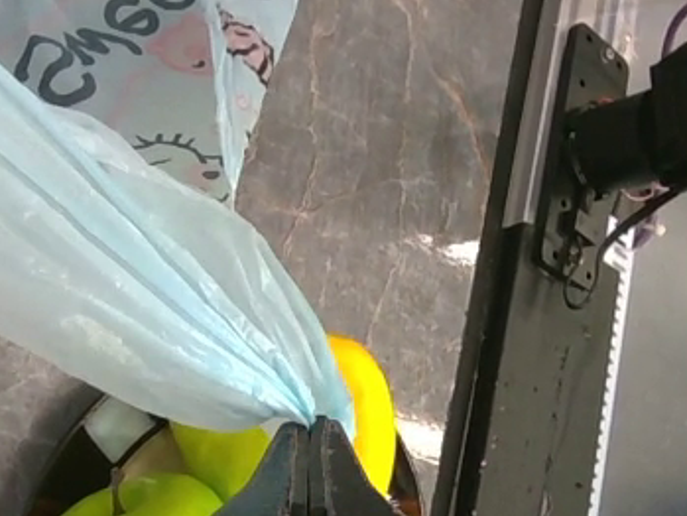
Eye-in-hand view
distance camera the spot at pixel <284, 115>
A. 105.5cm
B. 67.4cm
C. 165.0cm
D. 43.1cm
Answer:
D
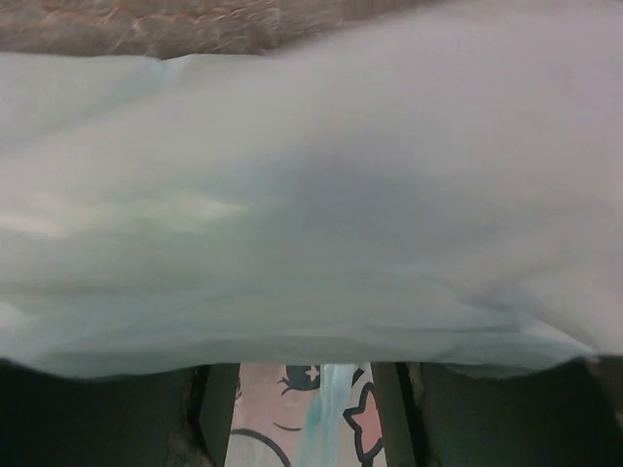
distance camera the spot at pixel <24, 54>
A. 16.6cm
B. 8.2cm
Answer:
A
